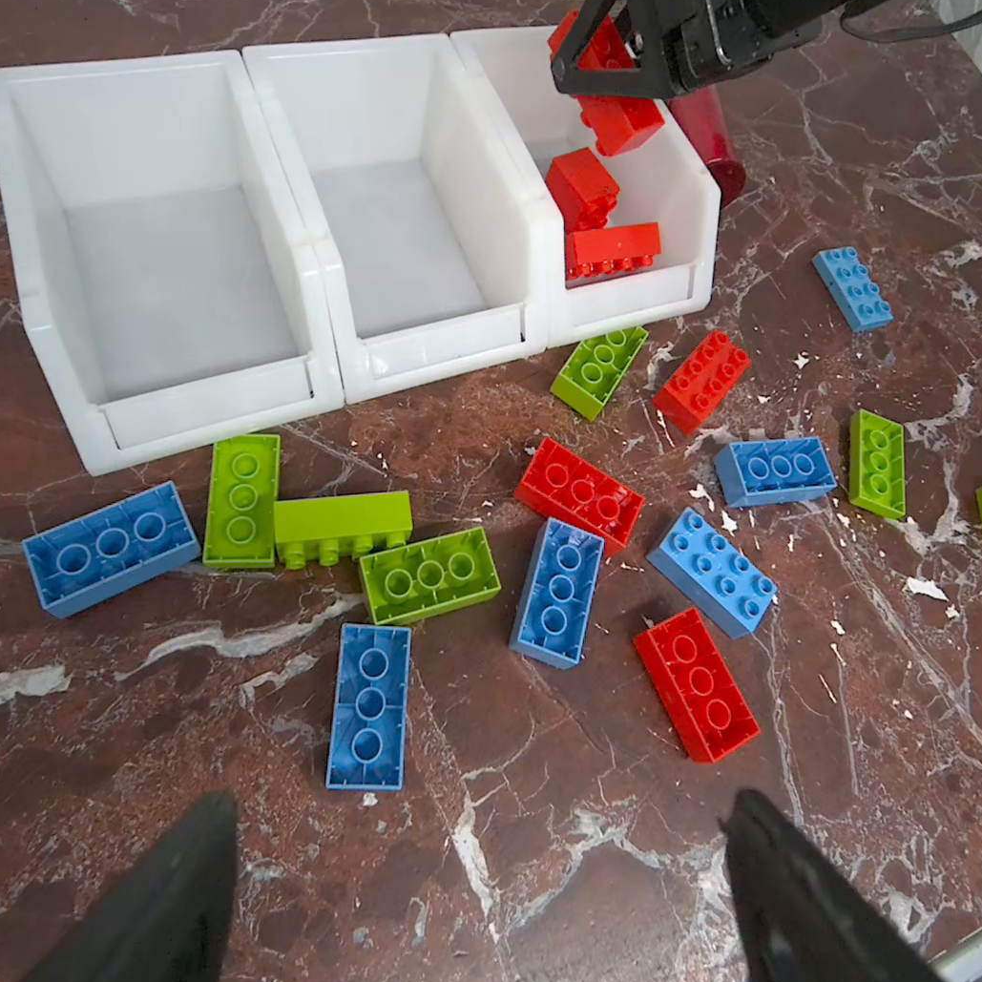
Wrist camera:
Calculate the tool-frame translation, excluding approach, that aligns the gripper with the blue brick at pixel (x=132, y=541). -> Left 15.8 cm, down 7.4 cm.
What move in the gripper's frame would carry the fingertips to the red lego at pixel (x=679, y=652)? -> Right 10.6 cm, down 14.2 cm, forward 19.5 cm.
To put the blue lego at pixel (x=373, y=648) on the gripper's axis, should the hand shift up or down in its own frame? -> Down.
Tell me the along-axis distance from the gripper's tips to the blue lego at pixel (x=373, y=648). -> Roughly 16.6 cm.
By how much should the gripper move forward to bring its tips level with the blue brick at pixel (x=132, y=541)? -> Roughly 19.0 cm.
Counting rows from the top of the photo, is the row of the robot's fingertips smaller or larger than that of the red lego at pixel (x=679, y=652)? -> Larger.
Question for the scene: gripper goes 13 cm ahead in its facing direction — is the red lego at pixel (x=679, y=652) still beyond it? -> Yes.
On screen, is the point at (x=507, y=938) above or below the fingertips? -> Below.
